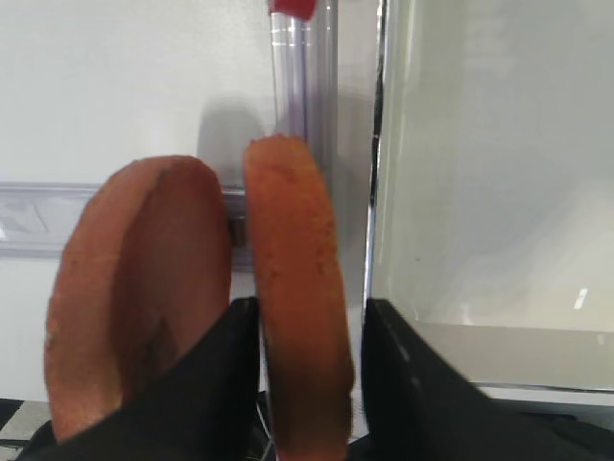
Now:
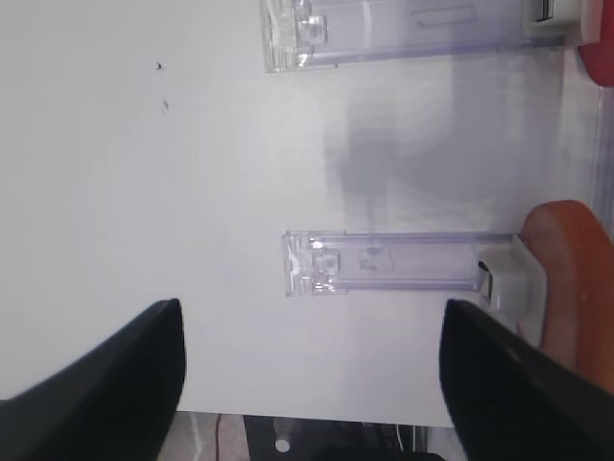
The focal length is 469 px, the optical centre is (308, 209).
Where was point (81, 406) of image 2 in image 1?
on the gripper
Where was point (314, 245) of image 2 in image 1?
out of view
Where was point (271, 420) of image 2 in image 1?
out of view
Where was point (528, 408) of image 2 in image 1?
on the gripper
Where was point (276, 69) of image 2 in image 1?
out of view
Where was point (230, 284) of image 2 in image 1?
out of view
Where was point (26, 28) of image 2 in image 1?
out of view
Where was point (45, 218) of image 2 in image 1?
out of view
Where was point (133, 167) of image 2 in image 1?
out of view
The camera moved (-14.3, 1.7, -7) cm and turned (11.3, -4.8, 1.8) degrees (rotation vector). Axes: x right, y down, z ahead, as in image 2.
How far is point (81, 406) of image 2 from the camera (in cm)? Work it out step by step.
Same point in image 1: it moves with the camera, so can't triangulate
Depth ~ 7.2 cm
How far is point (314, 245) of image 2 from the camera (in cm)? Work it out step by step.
Same point in image 1: out of view, so can't triangulate
Depth ~ 27.8 cm
